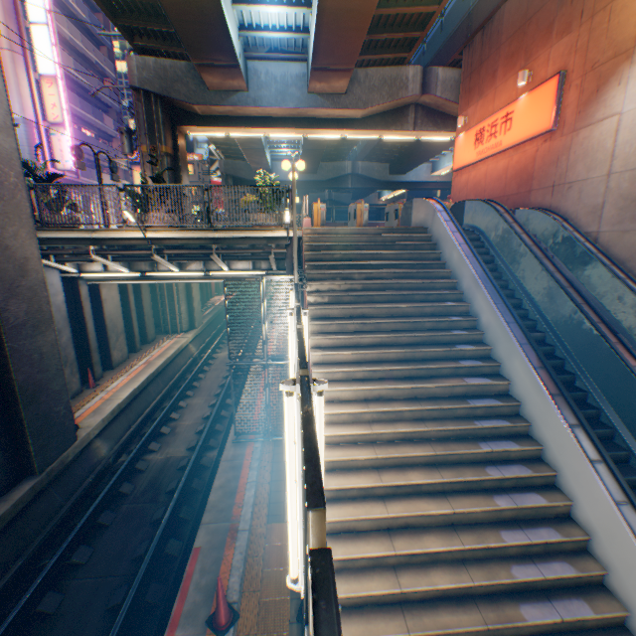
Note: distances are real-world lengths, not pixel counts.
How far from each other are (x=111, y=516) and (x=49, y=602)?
6.86 feet

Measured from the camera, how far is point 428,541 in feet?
15.4

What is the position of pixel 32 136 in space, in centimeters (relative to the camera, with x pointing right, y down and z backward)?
(-2245, -1425, -2498)

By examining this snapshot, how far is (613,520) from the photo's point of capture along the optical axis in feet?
14.4

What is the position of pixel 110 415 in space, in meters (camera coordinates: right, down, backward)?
(-7.36, 3.47, -11.29)

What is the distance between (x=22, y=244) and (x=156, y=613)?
345 inches

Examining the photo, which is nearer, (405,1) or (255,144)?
(405,1)

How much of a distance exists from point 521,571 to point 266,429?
6859mm

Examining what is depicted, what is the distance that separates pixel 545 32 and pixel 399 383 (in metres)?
13.3

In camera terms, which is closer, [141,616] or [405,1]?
[141,616]

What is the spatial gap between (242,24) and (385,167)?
1109 inches

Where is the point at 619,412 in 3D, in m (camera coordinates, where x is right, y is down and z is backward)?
(5.87, 1.85, -6.19)

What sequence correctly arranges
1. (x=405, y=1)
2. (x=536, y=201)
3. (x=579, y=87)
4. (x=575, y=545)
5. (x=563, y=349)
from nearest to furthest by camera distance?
(x=575, y=545)
(x=563, y=349)
(x=579, y=87)
(x=536, y=201)
(x=405, y=1)

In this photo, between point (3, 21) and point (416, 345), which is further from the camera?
point (3, 21)

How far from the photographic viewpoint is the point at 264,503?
23.8 ft

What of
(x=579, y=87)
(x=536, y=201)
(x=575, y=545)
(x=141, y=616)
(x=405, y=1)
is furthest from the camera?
(x=405, y=1)

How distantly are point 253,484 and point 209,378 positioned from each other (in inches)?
396

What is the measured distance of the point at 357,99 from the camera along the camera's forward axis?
1800 centimetres

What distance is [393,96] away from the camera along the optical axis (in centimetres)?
1811

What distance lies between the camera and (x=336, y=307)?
7.57 m

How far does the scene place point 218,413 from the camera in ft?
43.1

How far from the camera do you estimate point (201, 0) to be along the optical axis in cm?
1095

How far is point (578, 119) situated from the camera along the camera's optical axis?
9617mm
